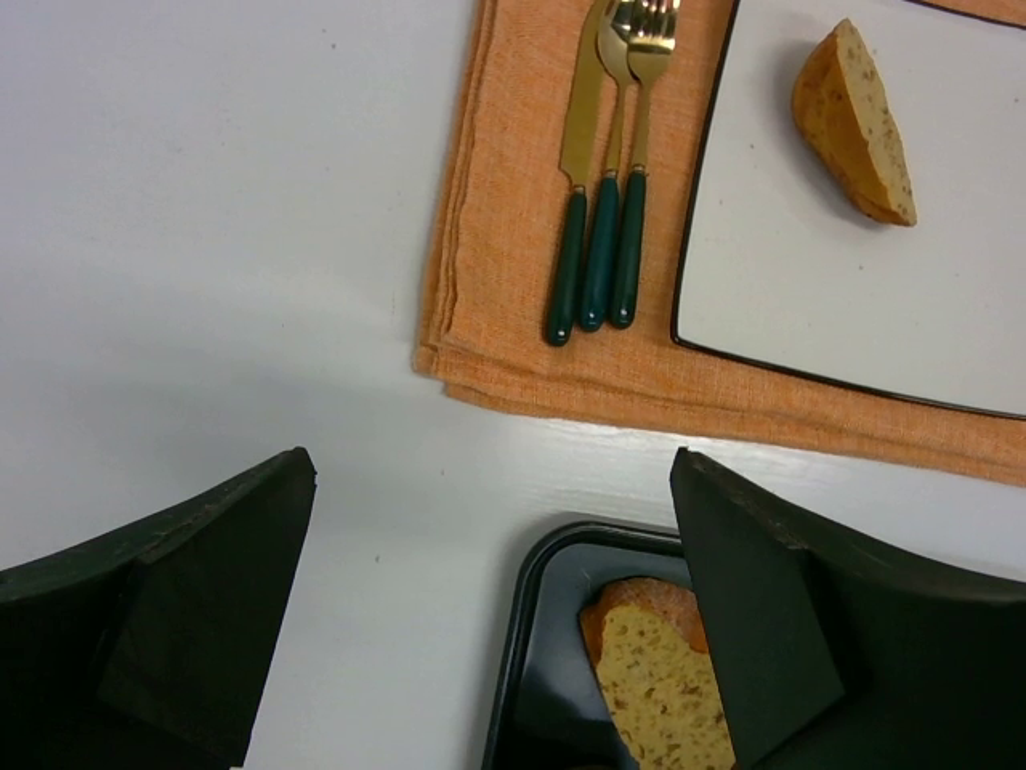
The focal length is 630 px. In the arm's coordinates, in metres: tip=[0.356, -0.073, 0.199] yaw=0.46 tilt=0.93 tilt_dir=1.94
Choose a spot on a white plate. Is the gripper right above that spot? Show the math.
White plate: pixel (795, 284)
Where the gripper would land: (466, 438)
Gap right in the image: about 0.176 m
Gap up in the image: about 0.080 m
Image right, in the arm's axes = (cos(yaw), sin(yaw)) = (cos(0.46), sin(0.46)) = (0.896, 0.444)
Image up, in the arm's axes = (-sin(yaw), cos(yaw)) = (-0.444, 0.896)
Move = gap right * image right + gap up * image up = 0.176 * (0.896, 0.444) + 0.080 * (-0.444, 0.896) = (0.122, 0.150) m
Goal = tip + move = (0.356, -0.073) + (0.122, 0.150) = (0.478, 0.077) m
Distance to move = sqrt(0.122^2 + 0.150^2) = 0.193 m
Lined up (within 0.02 m)? 0.193 >= 0.02, so no
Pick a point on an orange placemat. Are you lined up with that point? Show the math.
Orange placemat: pixel (632, 377)
Where the gripper would land: (466, 438)
Gap right in the image: about 0.087 m
Gap up in the image: about 0.032 m
Image right, in the arm's axes = (cos(yaw), sin(yaw)) = (cos(0.46), sin(0.46)) = (0.896, 0.444)
Image up, in the arm's axes = (-sin(yaw), cos(yaw)) = (-0.444, 0.896)
Move = gap right * image right + gap up * image up = 0.087 * (0.896, 0.444) + 0.032 * (-0.444, 0.896) = (0.064, 0.067) m
Goal = tip + move = (0.356, -0.073) + (0.064, 0.067) = (0.420, -0.006) m
Distance to move = sqrt(0.064^2 + 0.067^2) = 0.093 m
Lined up (within 0.02 m)? 0.093 >= 0.02, so no
